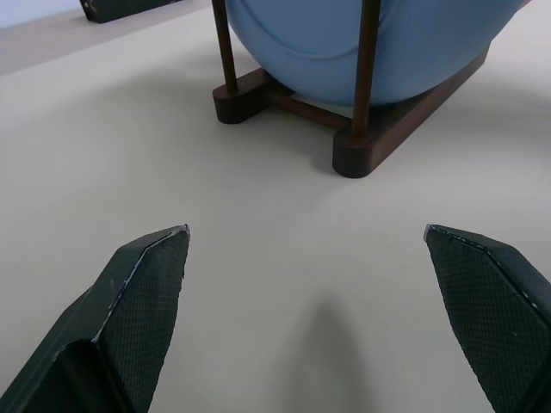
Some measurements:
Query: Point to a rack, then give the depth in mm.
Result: (387, 129), 192 millimeters
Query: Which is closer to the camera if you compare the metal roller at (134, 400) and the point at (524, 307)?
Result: I can't spot any metal roller.
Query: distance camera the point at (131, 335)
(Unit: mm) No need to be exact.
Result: Approx. 64 millimeters.
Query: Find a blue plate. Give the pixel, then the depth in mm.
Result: (387, 44), 163 millimeters
